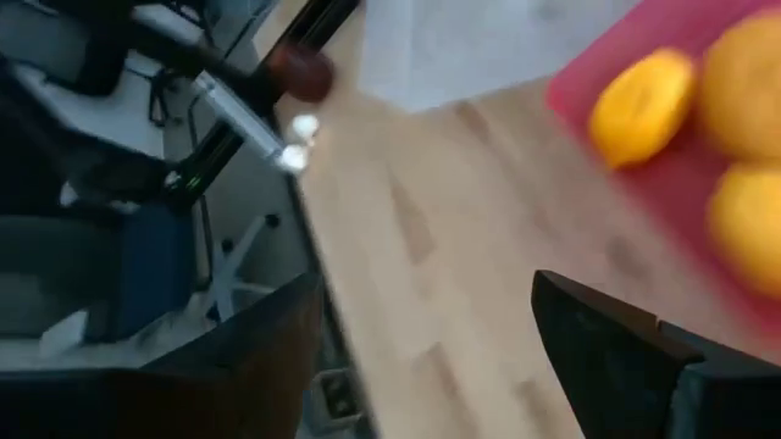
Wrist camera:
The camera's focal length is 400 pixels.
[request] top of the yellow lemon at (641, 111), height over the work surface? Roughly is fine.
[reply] Its top is 49 millimetres up.
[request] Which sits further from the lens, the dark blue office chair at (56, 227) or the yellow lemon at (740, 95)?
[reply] That would be the dark blue office chair.
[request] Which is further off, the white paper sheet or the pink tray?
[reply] The white paper sheet is the more distant one.
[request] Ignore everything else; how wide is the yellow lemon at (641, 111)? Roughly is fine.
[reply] Something like 48 millimetres.
